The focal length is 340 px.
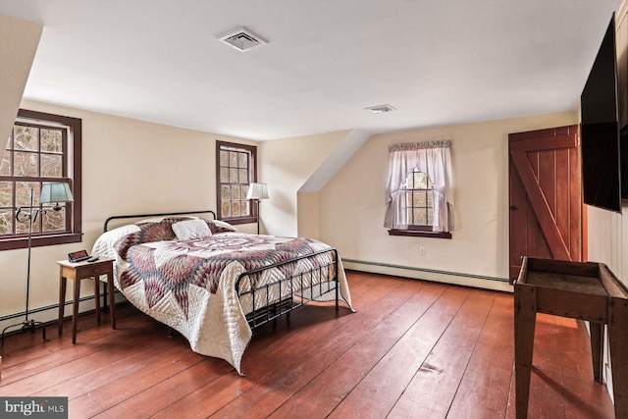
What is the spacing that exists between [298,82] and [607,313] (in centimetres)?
253

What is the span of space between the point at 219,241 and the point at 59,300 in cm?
160

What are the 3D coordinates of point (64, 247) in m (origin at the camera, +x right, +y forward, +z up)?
(-2.61, 3.52, -0.40)

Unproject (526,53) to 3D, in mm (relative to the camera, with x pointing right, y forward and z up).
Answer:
(1467, 2324, 1078)

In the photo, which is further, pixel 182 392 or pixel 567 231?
pixel 567 231

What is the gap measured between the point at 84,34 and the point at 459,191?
428 cm

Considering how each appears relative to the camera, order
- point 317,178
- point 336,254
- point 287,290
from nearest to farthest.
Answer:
point 287,290 < point 336,254 < point 317,178

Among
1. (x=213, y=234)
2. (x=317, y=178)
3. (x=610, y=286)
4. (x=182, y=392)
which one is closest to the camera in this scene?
(x=610, y=286)

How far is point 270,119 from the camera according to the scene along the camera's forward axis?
13.8ft

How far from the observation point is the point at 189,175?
4.75 metres

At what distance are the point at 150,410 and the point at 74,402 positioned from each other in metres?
0.51

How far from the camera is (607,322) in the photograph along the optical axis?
5.02ft

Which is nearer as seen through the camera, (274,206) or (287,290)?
(287,290)

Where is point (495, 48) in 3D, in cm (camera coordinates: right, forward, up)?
(120, 223, 107)

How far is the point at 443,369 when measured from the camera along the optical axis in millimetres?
2455

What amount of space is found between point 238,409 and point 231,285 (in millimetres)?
837

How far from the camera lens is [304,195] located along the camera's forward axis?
18.5 feet

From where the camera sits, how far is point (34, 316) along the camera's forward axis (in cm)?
329

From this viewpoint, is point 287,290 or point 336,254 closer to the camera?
point 287,290

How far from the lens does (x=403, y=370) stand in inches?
96.0

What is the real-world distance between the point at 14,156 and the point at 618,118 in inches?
182

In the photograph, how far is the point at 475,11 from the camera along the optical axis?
1785 mm

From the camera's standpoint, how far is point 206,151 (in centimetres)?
499
